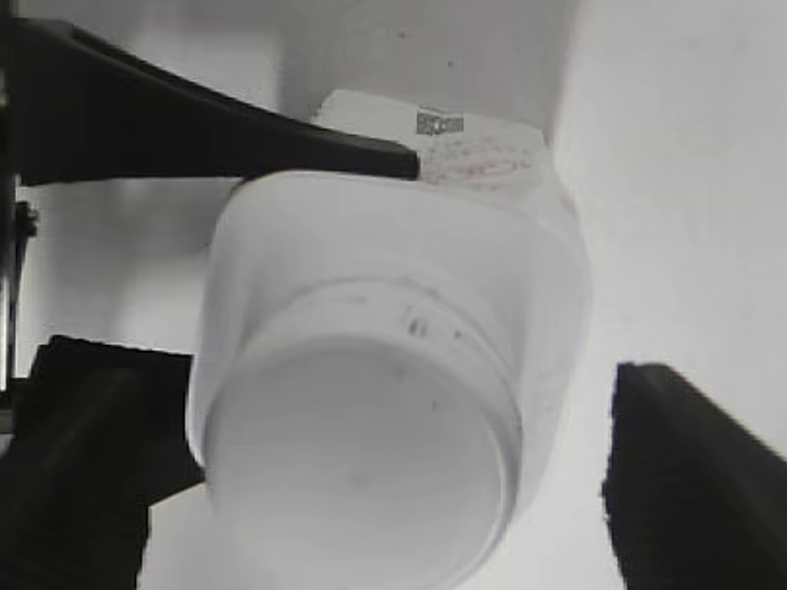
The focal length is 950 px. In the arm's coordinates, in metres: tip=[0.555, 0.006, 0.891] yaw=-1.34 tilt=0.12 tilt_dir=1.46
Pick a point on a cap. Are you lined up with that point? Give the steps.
Cap: pixel (357, 479)
Spot straight below the gripper: (381, 439)
Error right in the image ≈ -0.002 m
Error up in the image ≈ 0.000 m
Image right, in the arm's axes = (cos(yaw), sin(yaw)) = (cos(-1.34), sin(-1.34)) = (0.229, -0.973)
Image up, in the arm's axes = (-sin(yaw), cos(yaw)) = (0.973, 0.229)
Move = error right · image right + error up · image up = -0.002 · (0.229, -0.973) + 0.000 · (0.973, 0.229) = (0.000, 0.002) m
Target = tip + move = (0.555, 0.006) + (0.000, 0.002) = (0.555, 0.008) m
Length of the move = √(0.000² + 0.002²) = 0.002 m
Lined up (within 0.02 m)? 0.002 < 0.02, so yes
